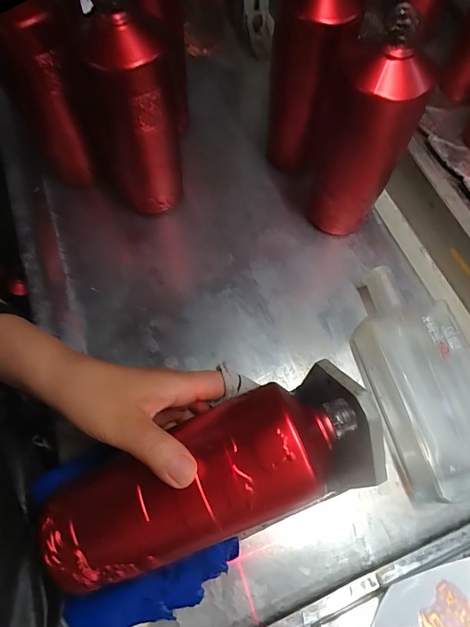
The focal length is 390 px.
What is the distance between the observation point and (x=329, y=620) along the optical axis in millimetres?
298

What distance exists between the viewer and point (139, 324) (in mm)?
416

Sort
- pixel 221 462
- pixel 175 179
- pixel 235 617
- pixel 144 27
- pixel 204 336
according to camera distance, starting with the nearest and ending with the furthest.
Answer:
pixel 221 462 < pixel 235 617 < pixel 144 27 < pixel 204 336 < pixel 175 179

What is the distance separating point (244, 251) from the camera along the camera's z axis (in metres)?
0.46

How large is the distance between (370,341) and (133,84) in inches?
12.59

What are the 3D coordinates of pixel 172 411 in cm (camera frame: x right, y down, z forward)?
(-4.9, 7.7, 30.1)

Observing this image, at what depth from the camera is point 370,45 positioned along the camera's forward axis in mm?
344

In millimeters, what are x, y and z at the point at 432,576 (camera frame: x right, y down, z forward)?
(165, 220, 313)

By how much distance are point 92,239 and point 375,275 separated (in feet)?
1.10

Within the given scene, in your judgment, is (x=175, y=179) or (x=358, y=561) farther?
(x=175, y=179)

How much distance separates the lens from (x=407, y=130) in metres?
0.36

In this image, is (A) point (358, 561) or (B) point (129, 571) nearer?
(B) point (129, 571)

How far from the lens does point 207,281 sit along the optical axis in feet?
1.46

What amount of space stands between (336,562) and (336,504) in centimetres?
4.6

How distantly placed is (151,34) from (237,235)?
21.0cm

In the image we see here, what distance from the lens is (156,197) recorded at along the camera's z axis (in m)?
0.46

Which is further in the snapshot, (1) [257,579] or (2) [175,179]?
(2) [175,179]

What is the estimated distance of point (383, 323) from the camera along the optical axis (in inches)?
15.01

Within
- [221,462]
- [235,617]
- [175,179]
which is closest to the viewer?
[221,462]

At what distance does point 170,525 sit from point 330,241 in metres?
0.36

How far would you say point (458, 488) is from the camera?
327 millimetres

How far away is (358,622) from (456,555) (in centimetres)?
9.9

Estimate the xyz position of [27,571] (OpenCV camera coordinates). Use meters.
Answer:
(-0.172, 0.214, 0.317)
